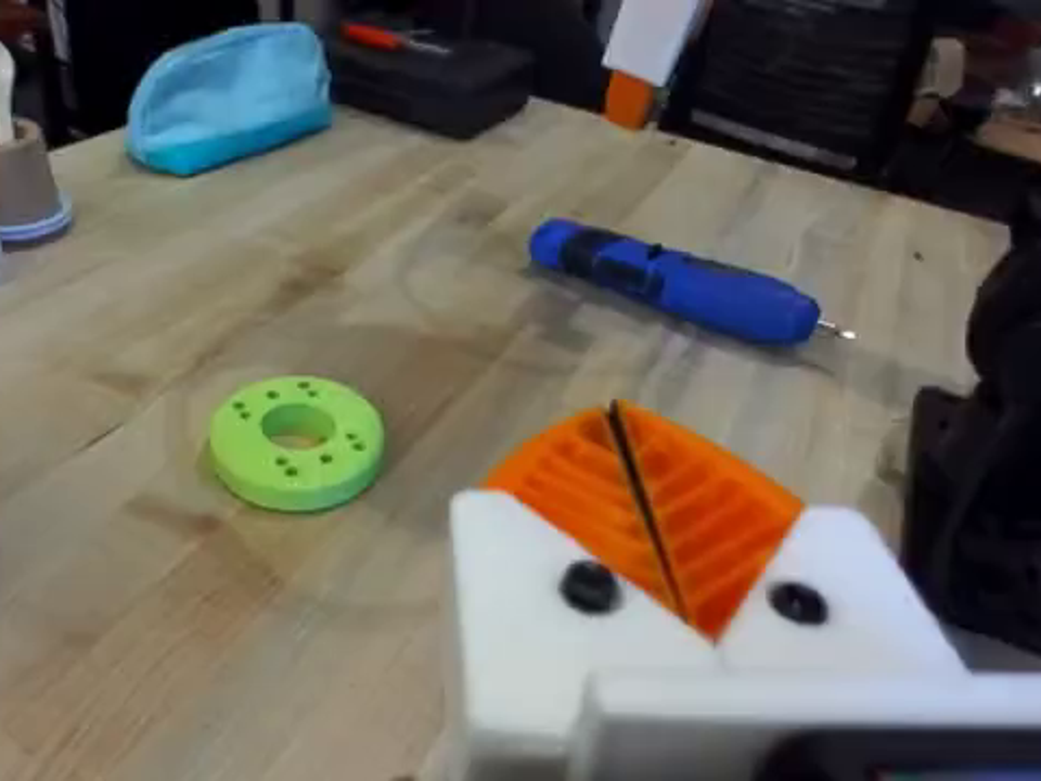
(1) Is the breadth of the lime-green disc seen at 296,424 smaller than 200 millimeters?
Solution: yep
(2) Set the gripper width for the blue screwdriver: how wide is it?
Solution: Probably around 41 millimeters.
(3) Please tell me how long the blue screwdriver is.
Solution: around 245 millimeters
